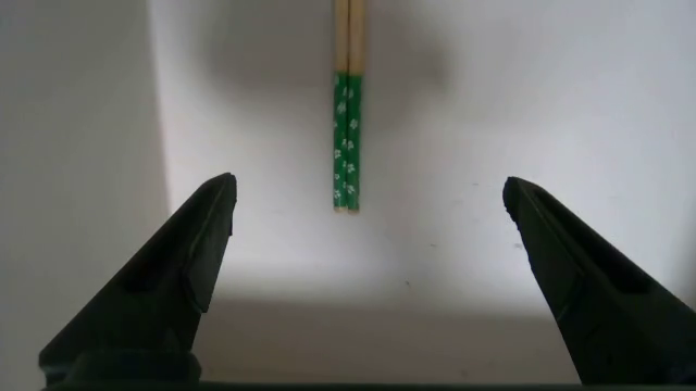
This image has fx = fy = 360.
Camera-to-point (277, 263) range (centimetres)? Answer in JSON.
Answer: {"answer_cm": 21.7}
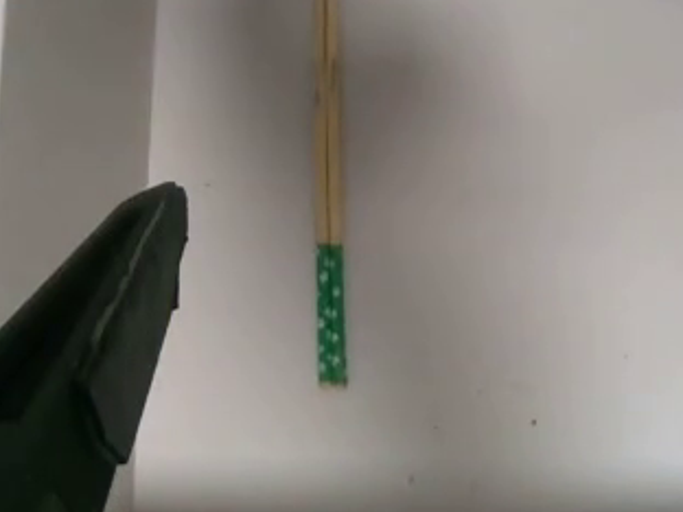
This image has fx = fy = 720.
Camera-to-point (399, 219) range (centimetres)? Answer in JSON.
Answer: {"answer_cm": 36.5}
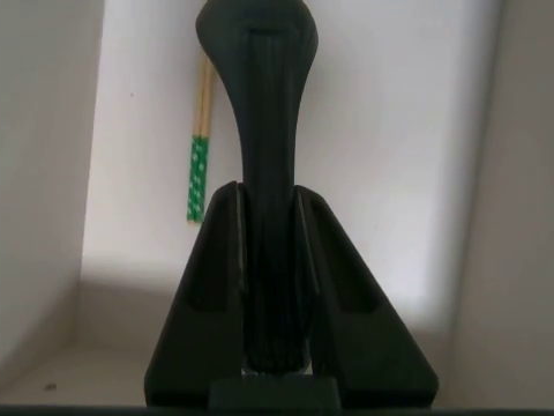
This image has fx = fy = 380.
Camera-to-point (489, 354) range (centimetres)? Answer in JSON.
Answer: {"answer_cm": 25.9}
